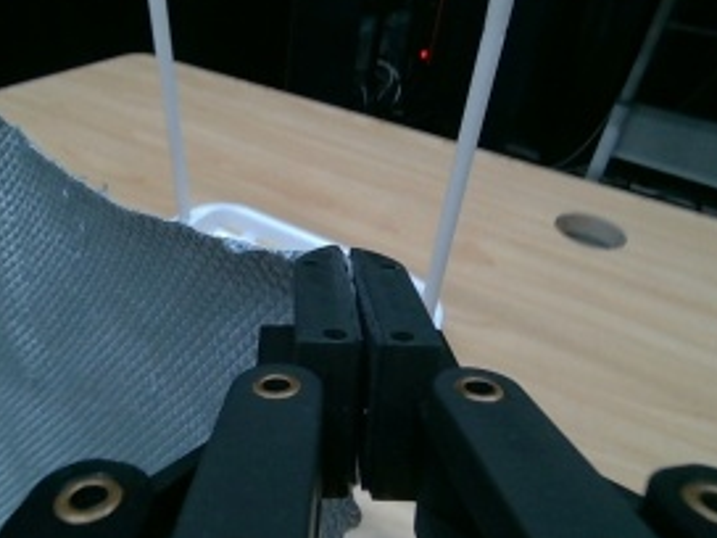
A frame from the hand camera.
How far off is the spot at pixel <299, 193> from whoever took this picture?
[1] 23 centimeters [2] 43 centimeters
2
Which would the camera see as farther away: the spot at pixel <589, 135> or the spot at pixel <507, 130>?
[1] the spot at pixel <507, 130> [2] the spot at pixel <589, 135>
2
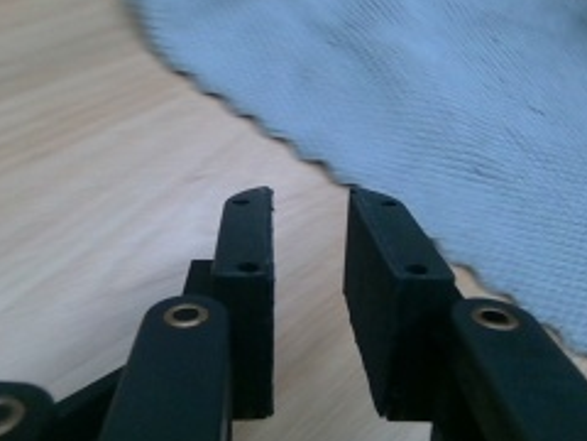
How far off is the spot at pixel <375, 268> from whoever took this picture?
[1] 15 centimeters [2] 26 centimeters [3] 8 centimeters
3
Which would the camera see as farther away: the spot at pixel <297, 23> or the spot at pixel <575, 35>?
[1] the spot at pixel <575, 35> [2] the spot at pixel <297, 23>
1
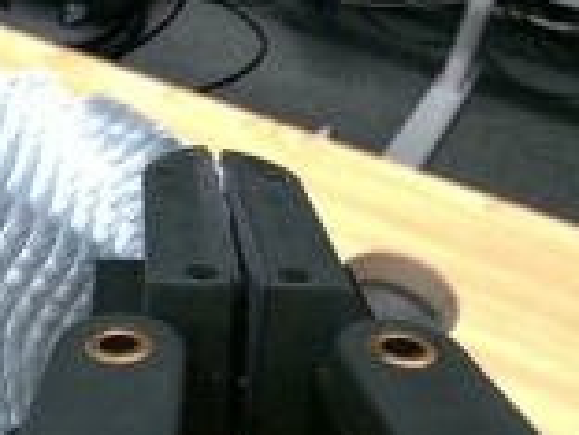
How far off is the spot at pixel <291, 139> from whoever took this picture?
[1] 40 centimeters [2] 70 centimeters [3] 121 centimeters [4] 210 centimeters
1
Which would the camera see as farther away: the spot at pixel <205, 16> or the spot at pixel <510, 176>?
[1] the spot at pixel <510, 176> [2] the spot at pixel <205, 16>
2
